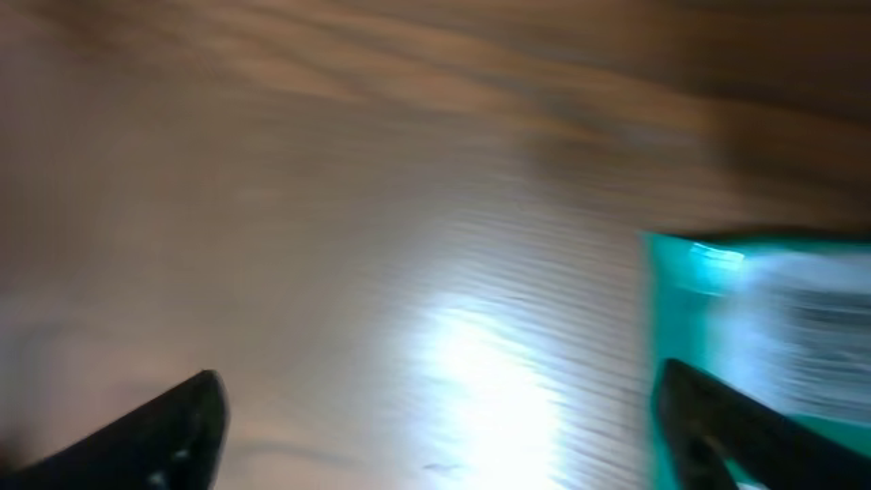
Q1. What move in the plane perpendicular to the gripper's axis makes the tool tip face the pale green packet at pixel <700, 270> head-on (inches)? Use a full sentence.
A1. Getting the TCP in line with the pale green packet at pixel <700, 270> takes 3.6 inches right and 0.0 inches up.

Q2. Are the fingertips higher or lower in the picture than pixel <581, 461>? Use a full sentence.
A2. In the picture, the fingertips appear higher than pixel <581, 461>.

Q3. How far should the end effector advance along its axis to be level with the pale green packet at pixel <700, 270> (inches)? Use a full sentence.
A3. To be level with the pale green packet at pixel <700, 270>, the gripper must still advance 2.4 inches.

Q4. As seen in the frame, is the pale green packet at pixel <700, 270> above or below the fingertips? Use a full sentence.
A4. The pale green packet at pixel <700, 270> appears above the fingertips in the frame.

